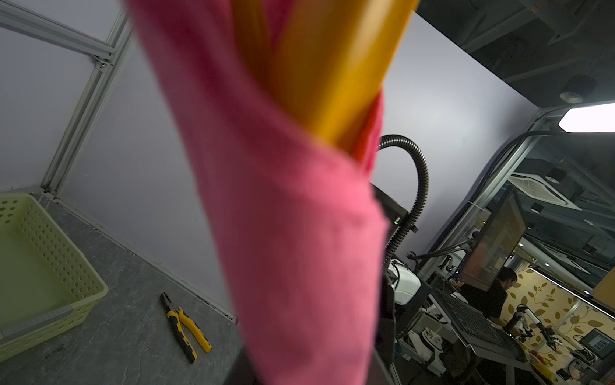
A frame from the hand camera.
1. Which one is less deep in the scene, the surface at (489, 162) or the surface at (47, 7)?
Comparing how far the surface at (489, 162) and the surface at (47, 7) are from the camera, the nearer is the surface at (47, 7).
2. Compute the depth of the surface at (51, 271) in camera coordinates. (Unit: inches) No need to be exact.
The surface at (51, 271) sits 20 inches from the camera.
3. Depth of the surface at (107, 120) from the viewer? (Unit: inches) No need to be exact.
The range from the camera to the surface at (107, 120) is 27 inches.
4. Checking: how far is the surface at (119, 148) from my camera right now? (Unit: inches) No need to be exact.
The surface at (119, 148) sits 27 inches from the camera.
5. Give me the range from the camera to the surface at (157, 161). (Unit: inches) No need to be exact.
In camera coordinates, the surface at (157, 161) has a depth of 27 inches.
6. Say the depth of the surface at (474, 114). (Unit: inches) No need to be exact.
The distance from the camera to the surface at (474, 114) is 27 inches.
